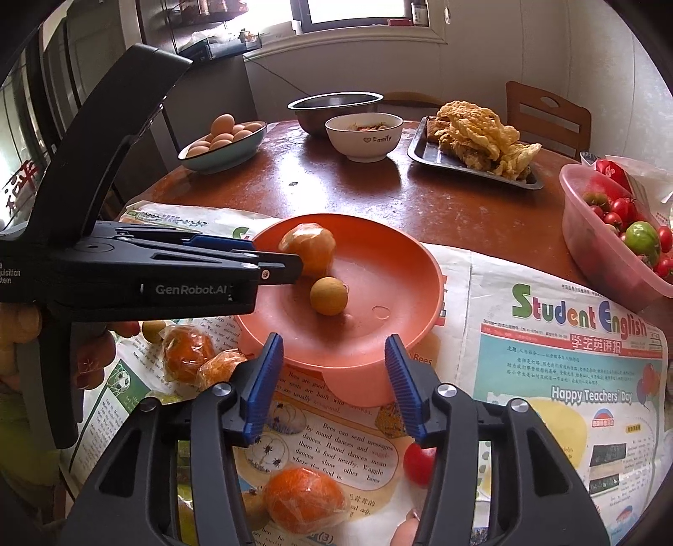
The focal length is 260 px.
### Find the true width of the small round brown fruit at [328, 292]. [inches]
1.0 in or so.

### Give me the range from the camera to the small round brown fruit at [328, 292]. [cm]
It's about 16.8 cm away.

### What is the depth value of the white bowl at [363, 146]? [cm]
Its depth is about 31.1 cm.

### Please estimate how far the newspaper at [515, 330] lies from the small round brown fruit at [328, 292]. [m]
approx 0.141 m

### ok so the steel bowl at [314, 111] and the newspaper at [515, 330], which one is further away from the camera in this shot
It's the steel bowl.

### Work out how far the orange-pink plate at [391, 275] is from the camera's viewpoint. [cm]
Looks like 19.4 cm.

